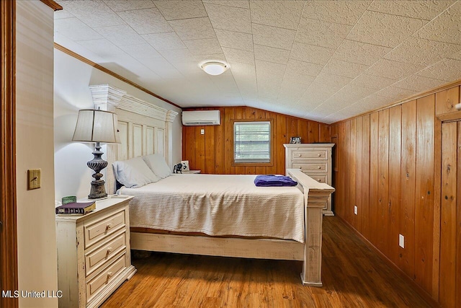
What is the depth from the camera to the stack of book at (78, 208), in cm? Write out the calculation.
Opposite edges: (55, 209), (95, 207)
Real size parallel to the image plane ≈ 29.2 cm
Size in the image = √((95 - 55)² + (209 - 207)²) = 40 px
Focal length ≈ 230 px
Depth = focal length × real size / size in the image = 230 × 29.2 / 40 = 167.9 cm
